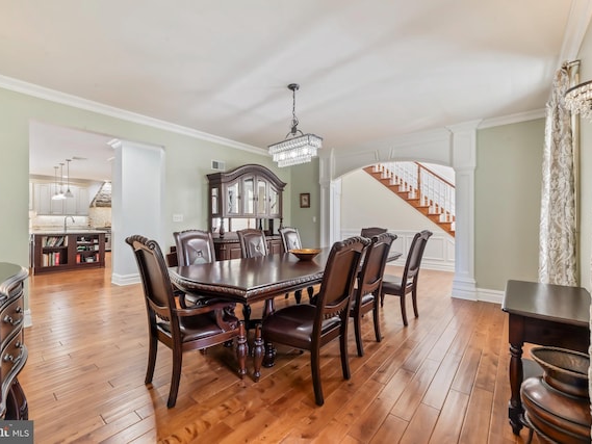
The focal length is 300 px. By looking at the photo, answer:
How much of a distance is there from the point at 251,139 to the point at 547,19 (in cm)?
405

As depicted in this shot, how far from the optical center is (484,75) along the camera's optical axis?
289 centimetres

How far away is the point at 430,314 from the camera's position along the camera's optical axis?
11.6ft

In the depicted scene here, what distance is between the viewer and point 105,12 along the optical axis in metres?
1.99

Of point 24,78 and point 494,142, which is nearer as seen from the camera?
point 24,78

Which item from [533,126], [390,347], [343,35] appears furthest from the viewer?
[533,126]

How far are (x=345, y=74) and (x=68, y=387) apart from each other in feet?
10.8

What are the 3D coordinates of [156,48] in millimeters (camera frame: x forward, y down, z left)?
(2398, -1405, 1130)

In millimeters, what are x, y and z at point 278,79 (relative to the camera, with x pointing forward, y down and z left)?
(2910, -1395, 175)

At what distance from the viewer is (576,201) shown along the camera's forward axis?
7.71ft

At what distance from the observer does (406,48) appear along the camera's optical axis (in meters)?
2.39

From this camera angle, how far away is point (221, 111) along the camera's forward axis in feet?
12.6

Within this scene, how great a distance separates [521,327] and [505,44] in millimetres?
2199

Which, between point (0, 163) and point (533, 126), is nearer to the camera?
point (0, 163)

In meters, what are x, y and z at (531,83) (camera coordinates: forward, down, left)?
(3.08, -1.43, -2.42)

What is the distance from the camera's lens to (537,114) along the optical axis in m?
3.83

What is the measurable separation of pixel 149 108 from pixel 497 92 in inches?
161

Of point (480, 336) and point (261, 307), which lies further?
point (261, 307)

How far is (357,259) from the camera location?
2.03 meters

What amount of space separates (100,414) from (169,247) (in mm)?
2996

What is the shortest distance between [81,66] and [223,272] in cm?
231

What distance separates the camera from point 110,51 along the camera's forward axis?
2.44 metres

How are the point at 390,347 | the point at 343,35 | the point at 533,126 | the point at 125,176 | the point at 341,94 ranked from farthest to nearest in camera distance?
the point at 125,176
the point at 533,126
the point at 341,94
the point at 390,347
the point at 343,35
